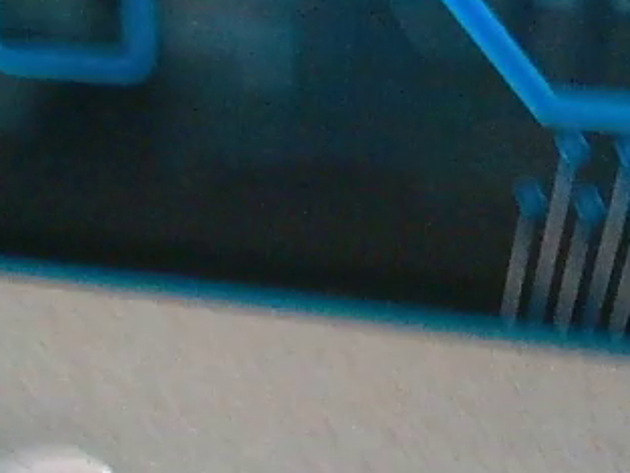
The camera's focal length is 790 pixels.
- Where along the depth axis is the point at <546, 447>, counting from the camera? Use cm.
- 43.5 centimeters
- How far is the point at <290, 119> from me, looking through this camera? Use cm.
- 53.3 centimeters
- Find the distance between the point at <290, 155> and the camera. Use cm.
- 54.3 centimeters
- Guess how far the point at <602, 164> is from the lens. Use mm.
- 511 millimeters
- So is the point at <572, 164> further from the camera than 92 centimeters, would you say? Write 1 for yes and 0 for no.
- 0
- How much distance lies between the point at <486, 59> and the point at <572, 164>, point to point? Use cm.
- 8.8 centimeters
